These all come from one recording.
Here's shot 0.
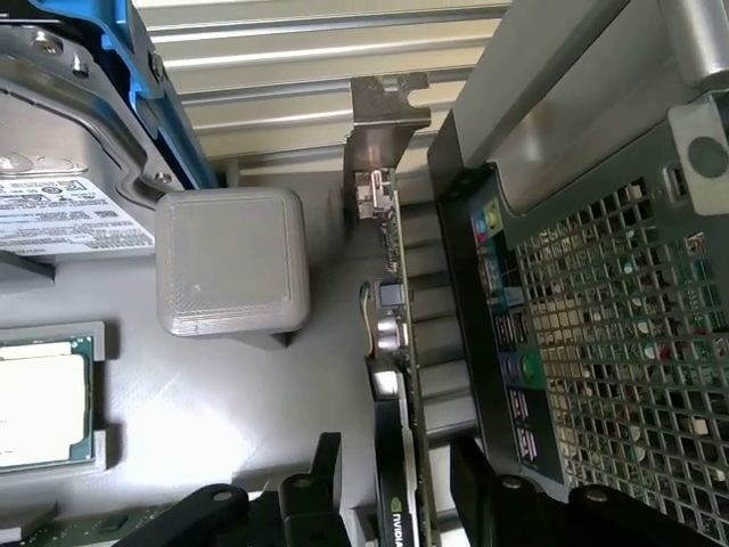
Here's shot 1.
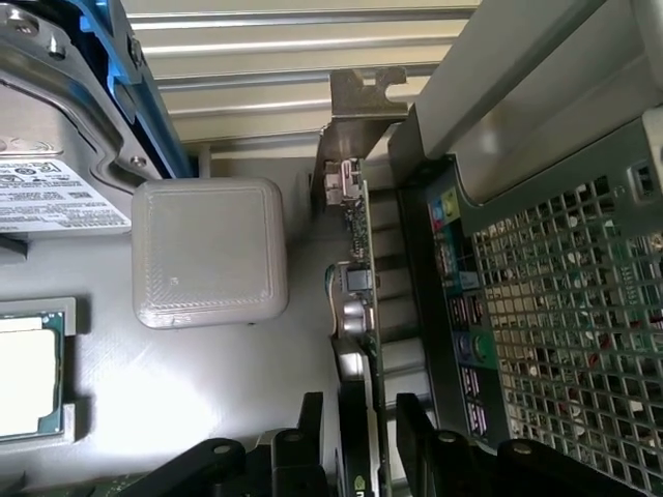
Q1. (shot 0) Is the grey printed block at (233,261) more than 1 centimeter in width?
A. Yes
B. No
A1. A

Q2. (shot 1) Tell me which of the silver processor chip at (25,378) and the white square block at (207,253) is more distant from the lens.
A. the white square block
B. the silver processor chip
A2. B

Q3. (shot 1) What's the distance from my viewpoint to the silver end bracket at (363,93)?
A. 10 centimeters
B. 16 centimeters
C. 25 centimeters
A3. A

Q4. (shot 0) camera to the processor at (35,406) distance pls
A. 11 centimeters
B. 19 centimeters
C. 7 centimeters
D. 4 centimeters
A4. B

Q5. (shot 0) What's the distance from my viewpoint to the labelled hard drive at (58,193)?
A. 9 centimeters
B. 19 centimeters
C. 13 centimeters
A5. C

